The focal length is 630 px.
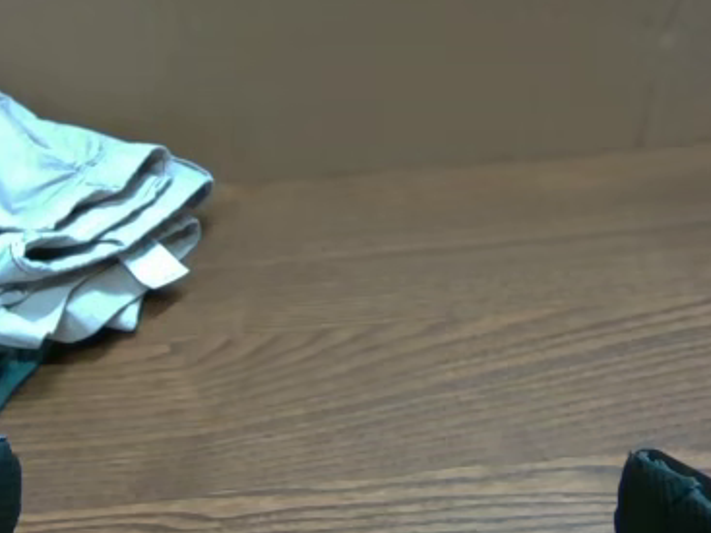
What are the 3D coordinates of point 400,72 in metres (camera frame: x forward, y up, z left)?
(0.566, 0.175, -0.039)

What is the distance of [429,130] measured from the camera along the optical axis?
0.60 meters

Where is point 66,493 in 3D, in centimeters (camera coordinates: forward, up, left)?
(30.0, -11.0, 14.1)

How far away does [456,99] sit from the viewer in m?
0.59

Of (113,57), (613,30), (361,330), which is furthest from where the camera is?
(613,30)

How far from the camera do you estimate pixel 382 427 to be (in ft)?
1.09

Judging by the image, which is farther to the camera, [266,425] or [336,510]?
[266,425]

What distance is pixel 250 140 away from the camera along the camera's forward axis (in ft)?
1.93

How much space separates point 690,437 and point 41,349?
366 mm

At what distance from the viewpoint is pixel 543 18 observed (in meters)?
0.56

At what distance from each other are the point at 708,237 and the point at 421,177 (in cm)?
24.2

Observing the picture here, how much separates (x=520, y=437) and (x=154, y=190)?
296 mm

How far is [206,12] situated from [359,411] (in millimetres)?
362

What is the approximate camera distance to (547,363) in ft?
1.21

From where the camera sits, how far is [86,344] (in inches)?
15.76

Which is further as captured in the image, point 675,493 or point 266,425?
point 266,425

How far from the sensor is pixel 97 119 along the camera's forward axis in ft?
1.83

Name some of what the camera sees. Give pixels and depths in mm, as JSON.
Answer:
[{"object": "brown cardboard wall", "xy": [438, 16], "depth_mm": 542}]
